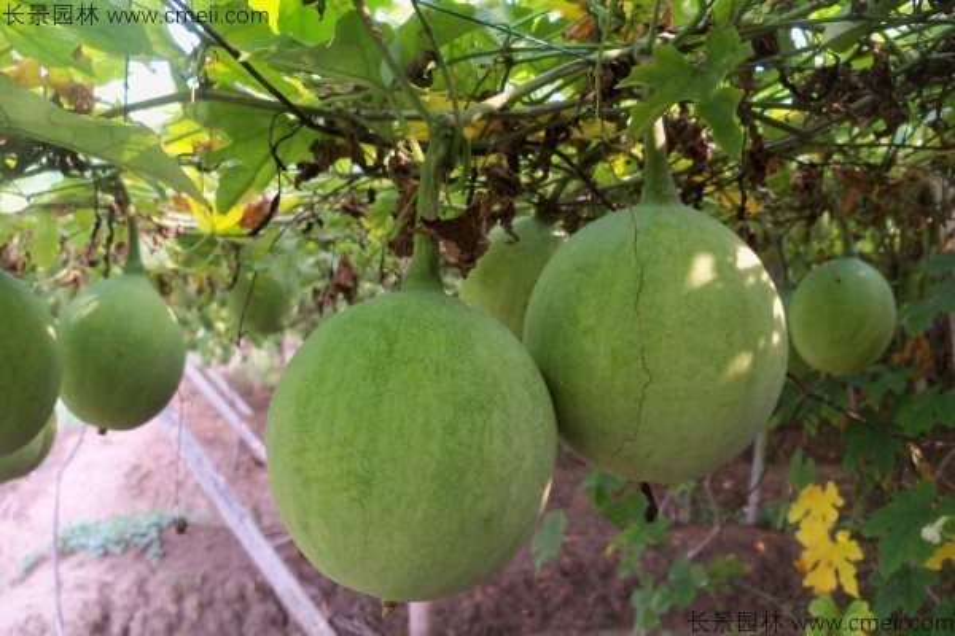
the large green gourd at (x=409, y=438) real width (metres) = 0.092
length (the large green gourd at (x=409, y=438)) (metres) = 0.152
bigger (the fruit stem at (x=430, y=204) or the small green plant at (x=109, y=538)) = small green plant
